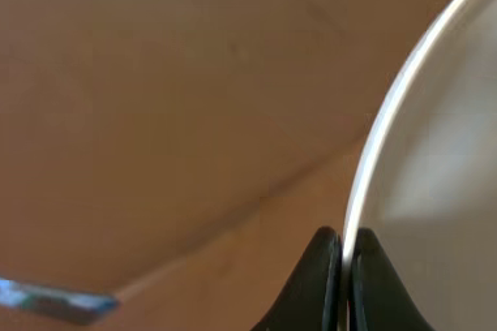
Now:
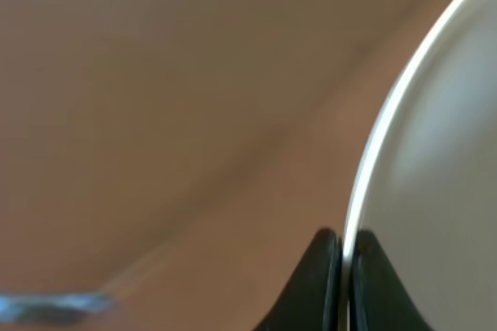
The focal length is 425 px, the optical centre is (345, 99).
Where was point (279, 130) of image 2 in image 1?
[310, 163]
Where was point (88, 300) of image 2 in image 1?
[97, 302]
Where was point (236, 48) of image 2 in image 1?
[282, 81]
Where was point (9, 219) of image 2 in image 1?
[49, 212]
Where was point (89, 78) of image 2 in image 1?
[145, 92]
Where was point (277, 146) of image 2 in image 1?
[305, 178]
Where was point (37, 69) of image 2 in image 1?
[102, 79]
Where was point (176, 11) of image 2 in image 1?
[234, 41]
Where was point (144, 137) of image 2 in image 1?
[183, 152]
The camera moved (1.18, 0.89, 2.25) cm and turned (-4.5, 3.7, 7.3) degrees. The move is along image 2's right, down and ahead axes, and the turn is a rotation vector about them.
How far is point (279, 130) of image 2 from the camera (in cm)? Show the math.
Match in image 1: (310, 163)
Lens distortion: small
With the camera's turn undone = (310, 163) rotated by (4.5, -3.7, -7.3) degrees = (289, 135)
Shift in x = 289 - 279 = 10 px
Pixels from centre = 289 - 345 = -56 px
Depth = (focal length * move right - pixels from centre * move ahead) / shift = (425 * 1.18 - (-56) * 2.25) / 10 = (501.5 - (-126)) / 10 = 627.5 / 10 = 62.8 cm
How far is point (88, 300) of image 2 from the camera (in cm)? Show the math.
Match in image 1: (97, 302)
Lens distortion: small
With the camera's turn undone = (97, 302) rotated by (4.5, -3.7, -7.3) degrees = (95, 300)
Shift in x = 95 - 88 = 7 px, too small to triangulate
Depth by eye ≈ 83.3 cm
